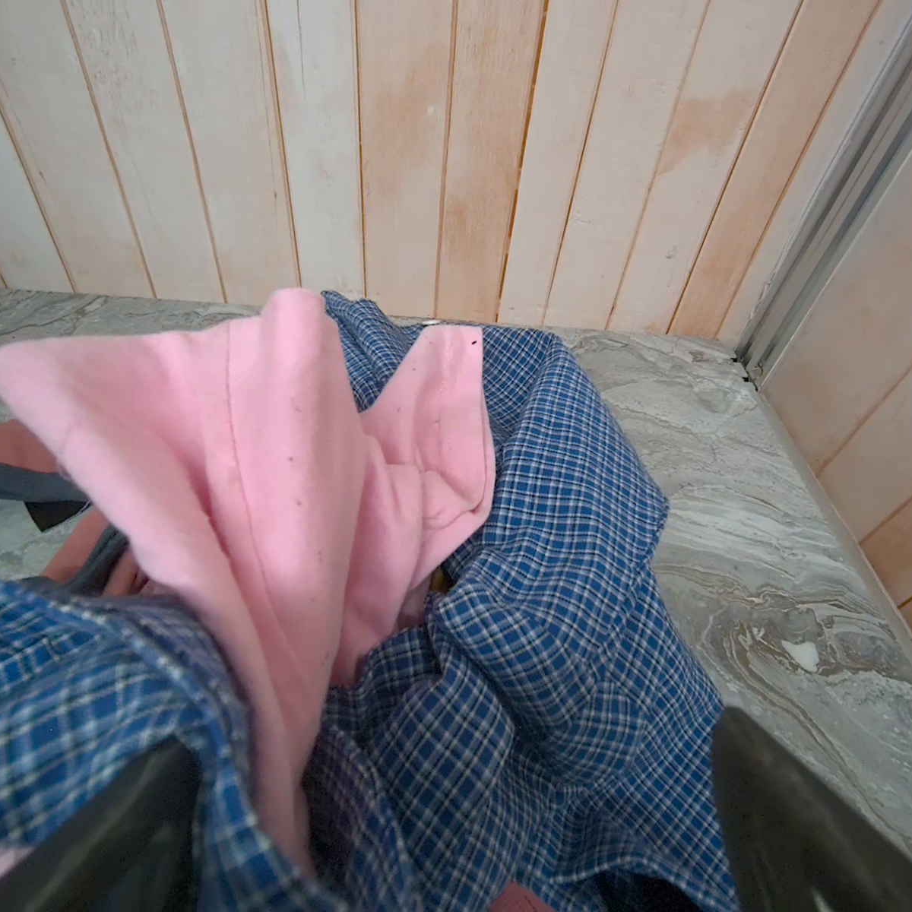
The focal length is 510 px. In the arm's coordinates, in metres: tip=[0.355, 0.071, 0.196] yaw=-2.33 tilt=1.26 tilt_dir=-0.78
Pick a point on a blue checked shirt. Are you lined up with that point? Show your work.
Blue checked shirt: at (463, 736)
Where the gripper would land if lowered straight down: (440, 824)
Offset right in the picture ≈ 0.006 m
Offset up in the picture ≈ 0.018 m
Picture right, in the arm's axes = (cos(yaw), sin(yaw)) = (cos(-2.33), sin(-2.33)) = (-0.688, -0.725)
Picture up, in the arm's axes = (-sin(yaw), cos(yaw)) = (0.725, -0.688)
Move = offset right · picture right + offset up · picture up = 0.006 · (-0.688, -0.725) + 0.018 · (0.725, -0.688) = (0.009, -0.017) m
Goal = tip + move = (0.355, 0.071) + (0.009, -0.017) = (0.364, 0.054) m
Distance to move = √(0.009² + (-0.017)²) = 0.019 m
Lined up (within 0.02 m)? 0.019 < 0.02, so yes
